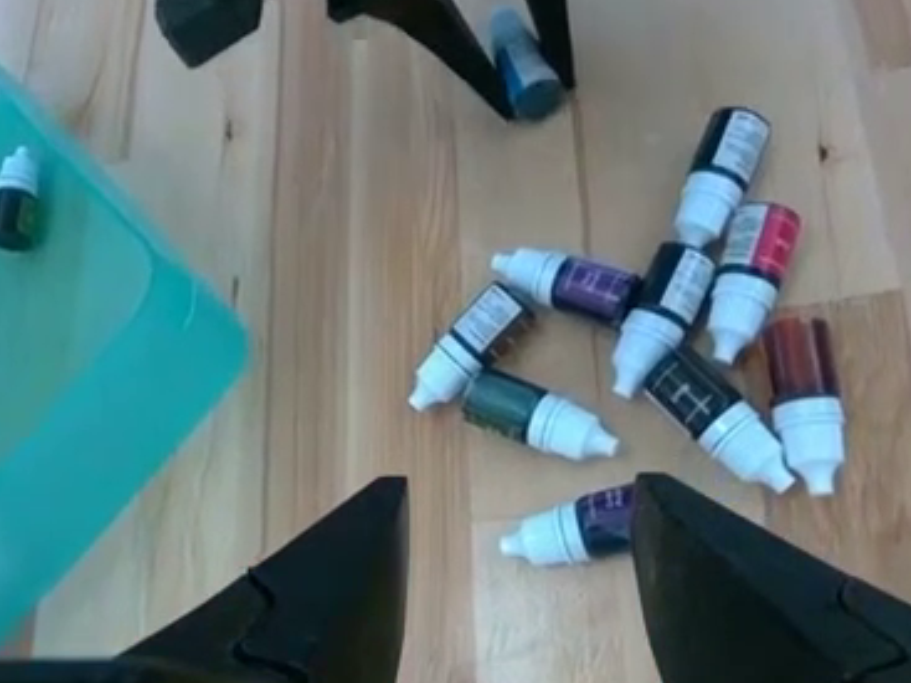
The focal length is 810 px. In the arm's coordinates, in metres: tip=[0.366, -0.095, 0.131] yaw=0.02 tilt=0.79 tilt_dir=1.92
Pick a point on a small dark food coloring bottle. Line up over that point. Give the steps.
Small dark food coloring bottle: at (577, 284)
Spot straight below the gripper: (640, 614)
Error right in the image ≈ -0.007 m
Error up in the image ≈ 0.095 m
Image right, in the arm's axes = (cos(yaw), sin(yaw)) = (cos(0.02), sin(0.02)) = (1.000, 0.020)
Image up, in the arm's axes = (-sin(yaw), cos(yaw)) = (-0.020, 1.000)
Move = error right * image right + error up * image up = -0.007 * (1.000, 0.020) + 0.095 * (-0.020, 1.000) = (-0.009, 0.095) m
Target = tip + move = (0.366, -0.095) + (-0.009, 0.095) = (0.357, 0.000) m
Distance to move = sqrt((-0.009)^2 + 0.095^2) = 0.095 m
Lined up before moving (within 0.02 m)? 0.095 >= 0.02, so no
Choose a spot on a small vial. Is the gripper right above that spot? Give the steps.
Small vial: at (515, 408)
Spot straight below the gripper: (640, 614)
Error right in the image ≈ -0.029 m
Error up in the image ≈ 0.059 m
Image right, in the arm's axes = (cos(yaw), sin(yaw)) = (cos(0.02), sin(0.02)) = (1.000, 0.020)
Image up, in the arm's axes = (-sin(yaw), cos(yaw)) = (-0.020, 1.000)
Move = error right * image right + error up * image up = -0.029 * (1.000, 0.020) + 0.059 * (-0.020, 1.000) = (-0.030, 0.058) m
Target = tip + move = (0.366, -0.095) + (-0.030, 0.058) = (0.336, -0.037) m
Distance to move = sqrt((-0.030)^2 + 0.058^2) = 0.065 m
Lined up (within 0.02 m)? 0.065 >= 0.02, so no
